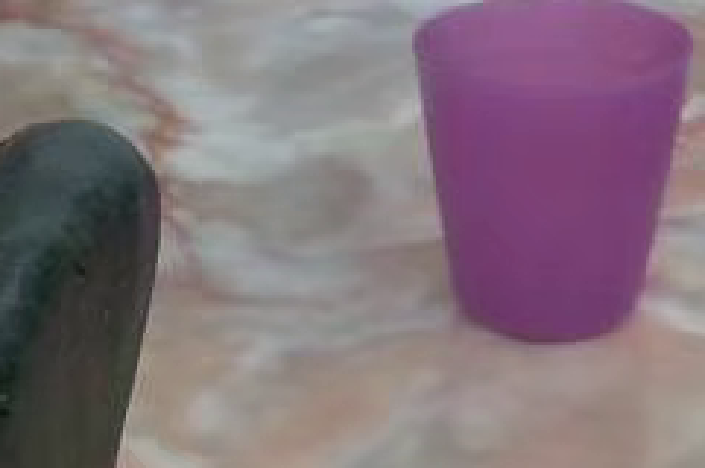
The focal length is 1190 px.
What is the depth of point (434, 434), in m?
0.29
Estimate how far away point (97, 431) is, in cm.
8.7
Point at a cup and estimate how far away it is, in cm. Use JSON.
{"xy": [554, 165], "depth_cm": 29.4}
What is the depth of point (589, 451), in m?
0.29
